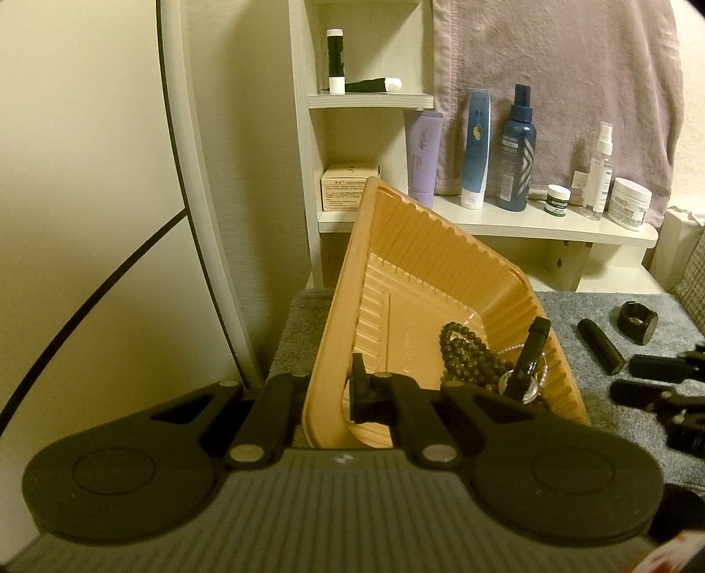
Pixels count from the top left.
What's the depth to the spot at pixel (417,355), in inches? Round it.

9 in.

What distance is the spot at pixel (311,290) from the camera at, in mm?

388 mm.

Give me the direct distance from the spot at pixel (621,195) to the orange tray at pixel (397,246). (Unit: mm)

327 mm.

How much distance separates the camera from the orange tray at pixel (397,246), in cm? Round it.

33 cm.

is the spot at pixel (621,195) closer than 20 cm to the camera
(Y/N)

N.

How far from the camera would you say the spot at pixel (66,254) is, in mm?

203 mm.

